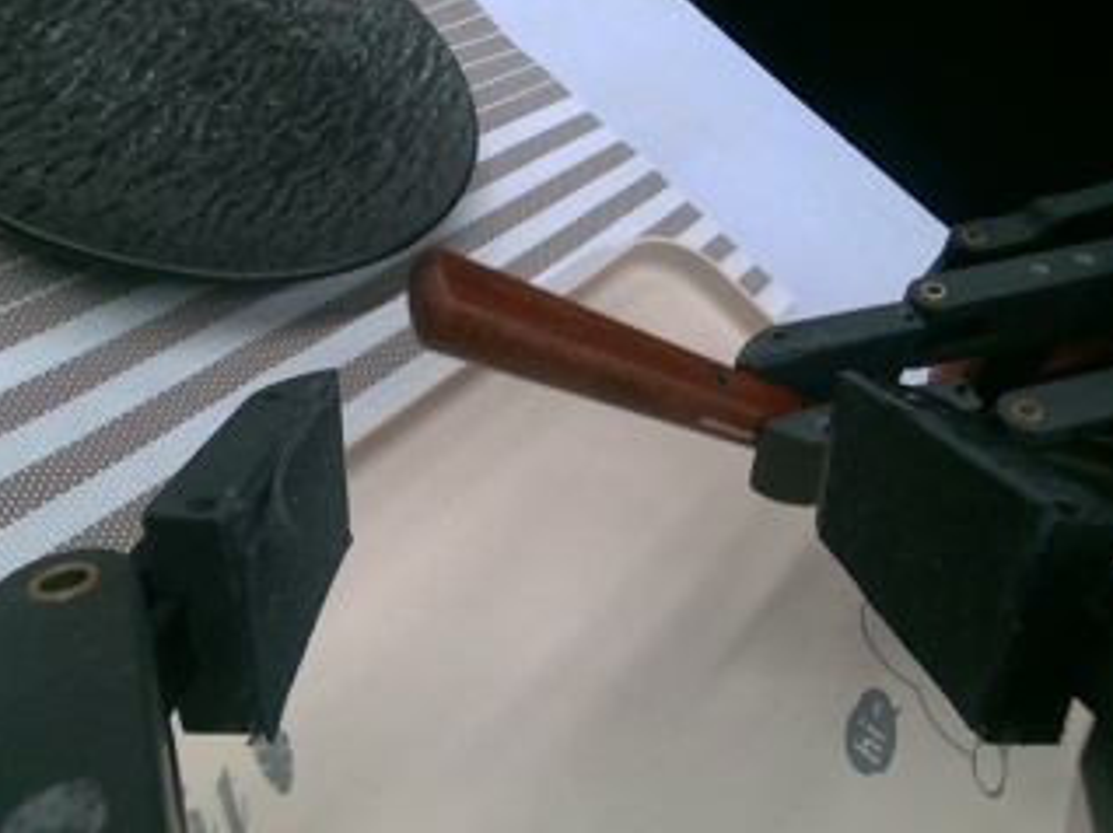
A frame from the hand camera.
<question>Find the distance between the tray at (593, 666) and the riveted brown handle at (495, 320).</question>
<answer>approx. 142 millimetres</answer>
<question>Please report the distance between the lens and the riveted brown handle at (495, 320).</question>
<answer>approx. 116 millimetres</answer>
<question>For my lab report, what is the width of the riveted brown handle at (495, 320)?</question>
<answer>approx. 14 millimetres</answer>
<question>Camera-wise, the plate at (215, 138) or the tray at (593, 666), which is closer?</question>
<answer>the tray</answer>
